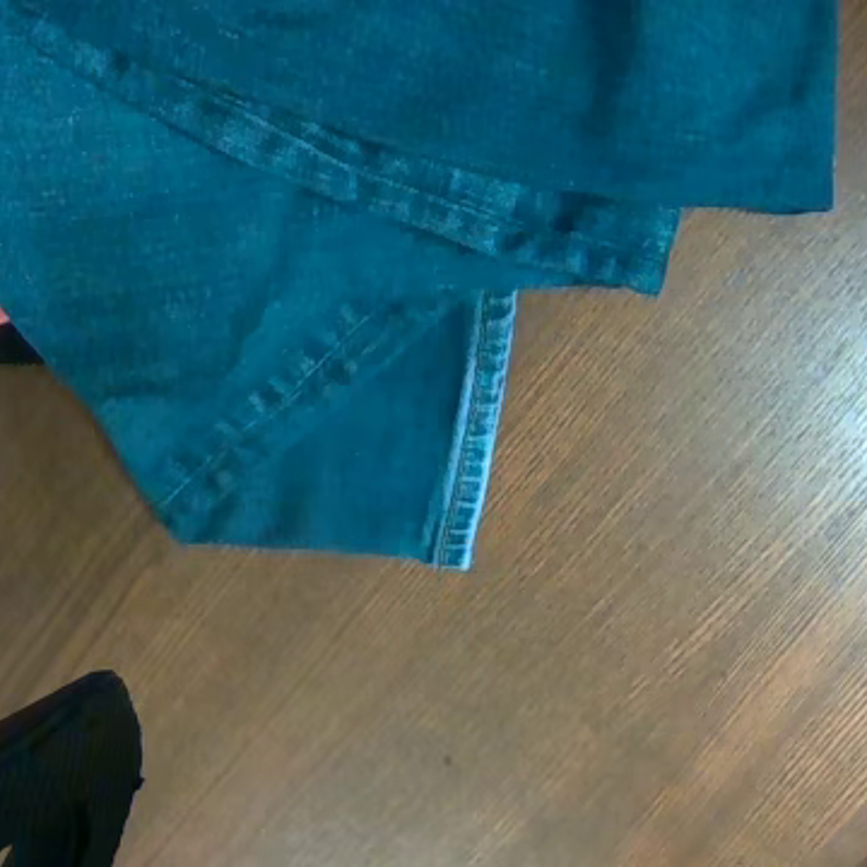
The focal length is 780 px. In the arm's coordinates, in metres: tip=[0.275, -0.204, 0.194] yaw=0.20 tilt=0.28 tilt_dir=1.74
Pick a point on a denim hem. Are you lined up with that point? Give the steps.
Denim hem: pixel (470, 468)
Spot straight below the gripper: (506, 444)
Offset right in the image ~ -0.014 m
Offset up in the image ~ -0.007 m
Image right, in the arm's axes = (cos(yaw), sin(yaw)) = (cos(0.20), sin(0.20)) = (0.980, 0.199)
Image up, in the arm's axes = (-sin(yaw), cos(yaw)) = (-0.199, 0.980)
Move = offset right * image right + offset up * image up = -0.014 * (0.980, 0.199) + (-0.007) * (-0.199, 0.980) = (-0.012, -0.010) m
Goal = tip + move = (0.275, -0.204) + (-0.012, -0.010) = (0.263, -0.214) m
Distance to move = sqrt((-0.012)**2 + (-0.010)**2) = 0.016 m
Lined up (within 0.02 m)? 0.016 < 0.02, so yes
